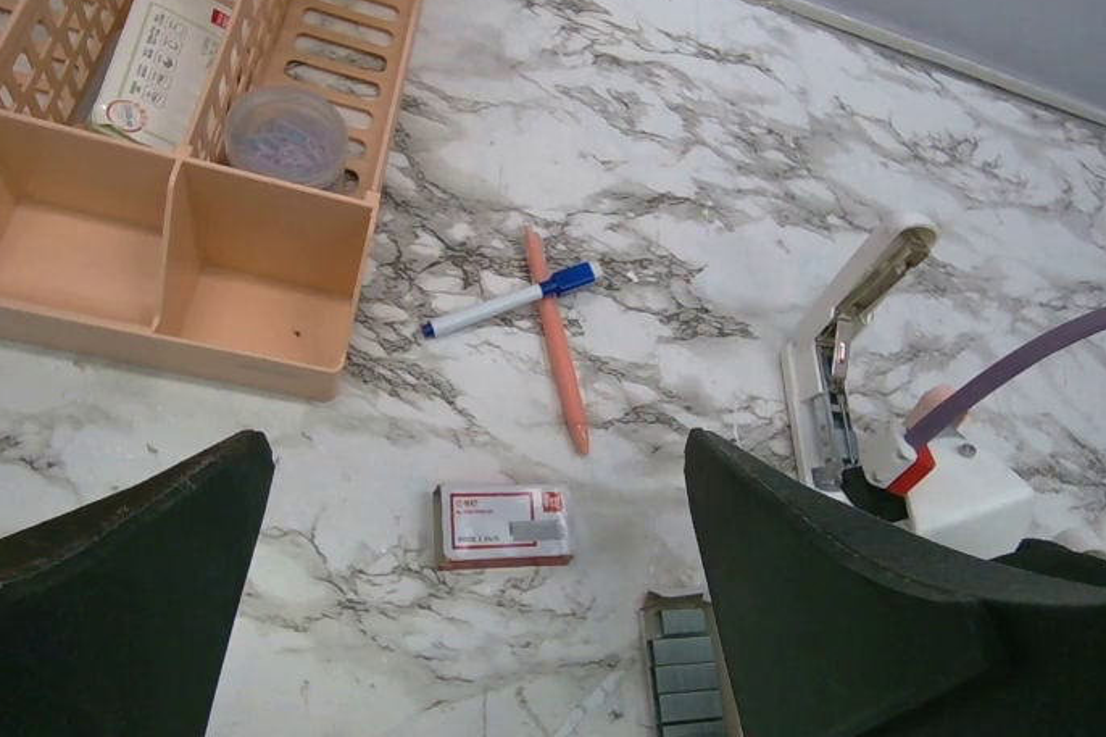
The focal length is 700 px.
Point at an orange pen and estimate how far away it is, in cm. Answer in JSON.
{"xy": [555, 342], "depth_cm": 39.8}
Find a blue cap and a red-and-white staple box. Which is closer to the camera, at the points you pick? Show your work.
Blue cap: at (573, 279), depth ~ 40.1 cm
Red-and-white staple box: at (503, 524), depth ~ 34.2 cm
Comparison: 34.2 < 40.1
Closer to the camera: red-and-white staple box
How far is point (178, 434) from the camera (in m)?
0.330
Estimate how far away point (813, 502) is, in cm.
10.3
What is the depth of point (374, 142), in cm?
41.3
